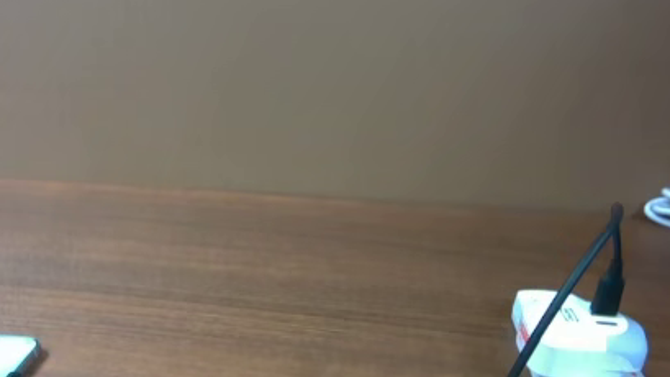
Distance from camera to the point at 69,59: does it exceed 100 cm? nope
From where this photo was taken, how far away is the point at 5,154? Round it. From the viewpoint of this photo, the point at 5,154 is 65 cm away.
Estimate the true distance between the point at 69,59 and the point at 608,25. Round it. Going straight from the point at 69,59 to the point at 608,25 covers 58 cm.
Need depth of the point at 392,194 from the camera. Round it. Looking through the camera, the point at 392,194 is about 65 cm away.
